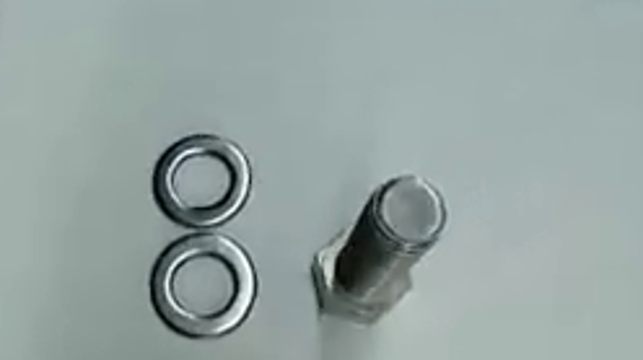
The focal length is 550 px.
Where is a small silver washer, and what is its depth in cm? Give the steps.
Position in the image: (219, 249)
Edges: (151, 286), (255, 286)
Apparent span = 255 − 151 = 104 px
Real span ≈ 3.6 cm
Depth = focal length × real span / apparent span = 550 × 3.6 / 104 = 19.0 cm
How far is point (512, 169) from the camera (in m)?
0.215
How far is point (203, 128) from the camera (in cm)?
20.0
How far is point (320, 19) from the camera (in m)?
0.228
